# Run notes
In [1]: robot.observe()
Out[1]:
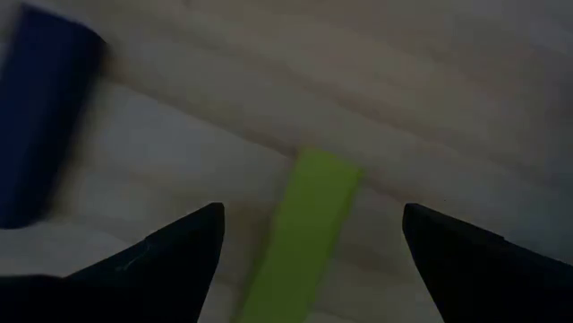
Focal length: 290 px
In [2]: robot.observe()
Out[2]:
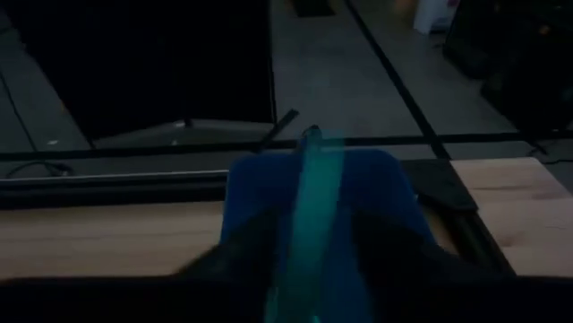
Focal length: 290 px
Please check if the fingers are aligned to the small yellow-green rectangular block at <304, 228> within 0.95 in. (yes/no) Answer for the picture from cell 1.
yes
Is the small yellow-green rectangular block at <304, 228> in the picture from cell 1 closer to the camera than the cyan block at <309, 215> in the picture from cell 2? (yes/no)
no
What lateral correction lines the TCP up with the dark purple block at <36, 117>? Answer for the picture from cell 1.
left: 4 in
